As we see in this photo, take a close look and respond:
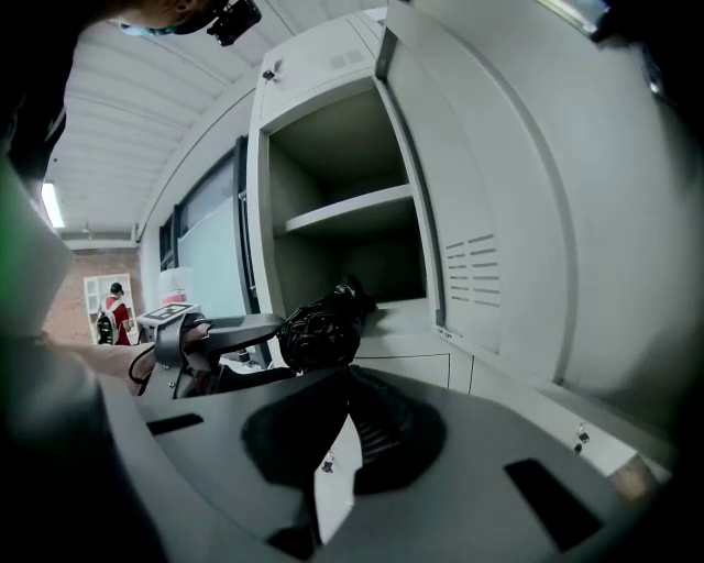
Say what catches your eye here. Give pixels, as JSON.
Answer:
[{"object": "umbrella", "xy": [322, 327]}]

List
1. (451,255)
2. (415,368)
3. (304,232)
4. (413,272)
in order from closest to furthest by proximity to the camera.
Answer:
(451,255), (415,368), (304,232), (413,272)

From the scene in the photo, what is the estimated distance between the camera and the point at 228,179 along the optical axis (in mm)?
1306

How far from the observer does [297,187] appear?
0.375 metres

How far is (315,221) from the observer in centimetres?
28.0

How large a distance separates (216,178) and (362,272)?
2100 mm

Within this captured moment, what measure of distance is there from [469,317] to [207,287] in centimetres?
216.2

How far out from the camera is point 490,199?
0.092 metres

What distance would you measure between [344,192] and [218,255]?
1.502 metres

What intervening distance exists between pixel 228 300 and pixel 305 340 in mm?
1658

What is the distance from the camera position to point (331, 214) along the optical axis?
0.268 meters

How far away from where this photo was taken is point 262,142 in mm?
250

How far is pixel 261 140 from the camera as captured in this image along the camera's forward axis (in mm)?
248

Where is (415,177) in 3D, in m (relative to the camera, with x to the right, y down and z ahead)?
(0.077, -0.128, 0.177)

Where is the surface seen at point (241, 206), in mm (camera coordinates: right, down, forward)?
(-924, -630, 1165)

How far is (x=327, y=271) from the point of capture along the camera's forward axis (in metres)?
0.496

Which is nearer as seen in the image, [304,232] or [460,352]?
[460,352]

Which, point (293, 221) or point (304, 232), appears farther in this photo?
point (304, 232)
